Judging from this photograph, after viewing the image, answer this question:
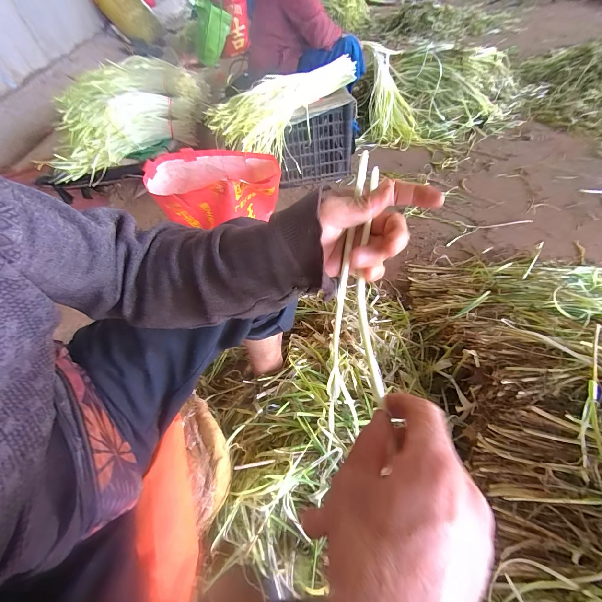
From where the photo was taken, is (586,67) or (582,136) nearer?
(582,136)

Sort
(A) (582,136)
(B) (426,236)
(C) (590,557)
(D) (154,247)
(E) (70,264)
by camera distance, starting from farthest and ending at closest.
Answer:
(A) (582,136)
(B) (426,236)
(C) (590,557)
(D) (154,247)
(E) (70,264)

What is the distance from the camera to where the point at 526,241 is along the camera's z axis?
95.8 centimetres

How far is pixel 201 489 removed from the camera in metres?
0.455

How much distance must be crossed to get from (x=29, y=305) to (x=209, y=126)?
3.185 feet

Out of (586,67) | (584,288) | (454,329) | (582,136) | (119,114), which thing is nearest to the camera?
(454,329)

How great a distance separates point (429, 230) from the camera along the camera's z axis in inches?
40.65

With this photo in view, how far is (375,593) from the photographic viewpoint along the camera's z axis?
0.108 metres

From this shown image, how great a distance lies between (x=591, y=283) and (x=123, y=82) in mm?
1813

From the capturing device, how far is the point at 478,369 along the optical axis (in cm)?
52.5

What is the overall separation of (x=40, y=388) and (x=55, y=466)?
3.20 inches

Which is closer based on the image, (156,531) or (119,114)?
(156,531)

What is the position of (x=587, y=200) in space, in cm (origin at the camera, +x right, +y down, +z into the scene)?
(108.6, -38.2, 107.6)

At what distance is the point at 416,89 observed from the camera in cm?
142.1

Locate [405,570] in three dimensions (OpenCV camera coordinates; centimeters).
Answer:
(4.1, 10.5, 11.1)

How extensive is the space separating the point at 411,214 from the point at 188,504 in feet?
3.600

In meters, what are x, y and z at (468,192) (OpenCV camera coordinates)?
(0.678, -0.436, 1.148)

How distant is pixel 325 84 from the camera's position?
1105 mm

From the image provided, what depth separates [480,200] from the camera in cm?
111.7

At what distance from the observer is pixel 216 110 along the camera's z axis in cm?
98.6

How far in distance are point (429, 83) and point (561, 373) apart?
1.554 meters

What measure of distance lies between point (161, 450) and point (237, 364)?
339 millimetres

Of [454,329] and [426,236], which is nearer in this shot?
[454,329]
